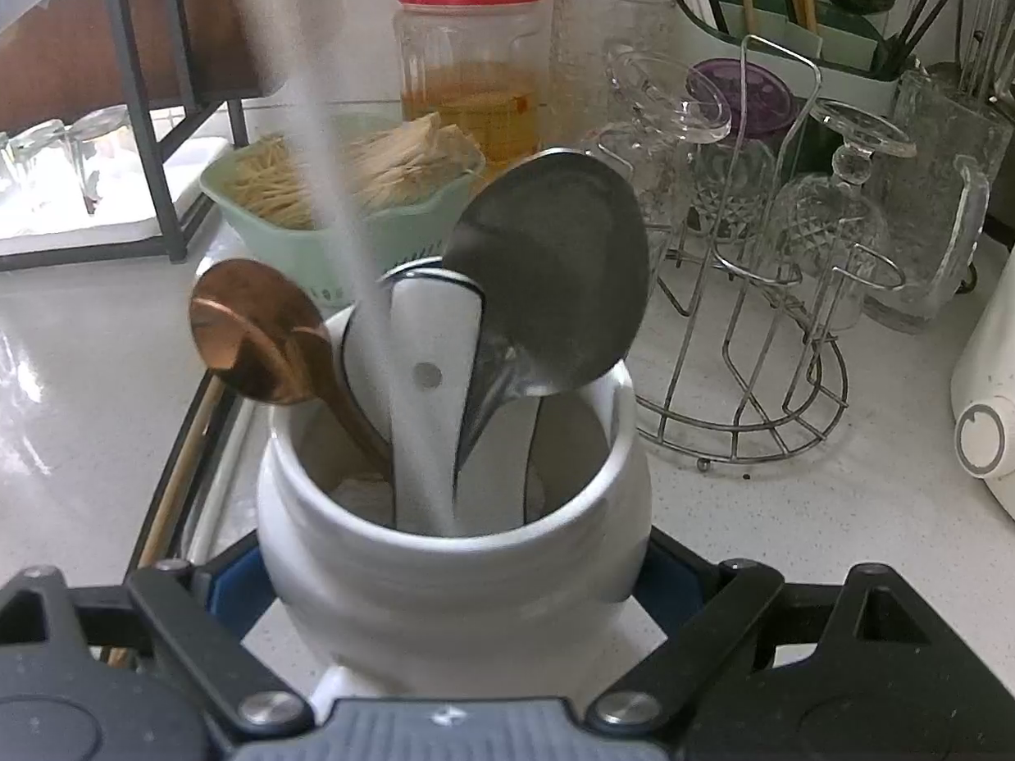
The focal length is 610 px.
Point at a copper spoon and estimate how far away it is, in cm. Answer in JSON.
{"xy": [258, 332], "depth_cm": 9.2}
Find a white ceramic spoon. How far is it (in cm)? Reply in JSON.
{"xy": [434, 365], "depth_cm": 9.7}
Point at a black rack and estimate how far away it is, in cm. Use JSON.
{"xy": [131, 86], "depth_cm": 28.3}
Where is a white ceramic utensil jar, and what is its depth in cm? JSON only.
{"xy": [451, 586], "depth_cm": 8.0}
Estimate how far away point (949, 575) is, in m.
0.200
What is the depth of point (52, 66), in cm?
34.7
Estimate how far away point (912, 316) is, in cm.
31.1
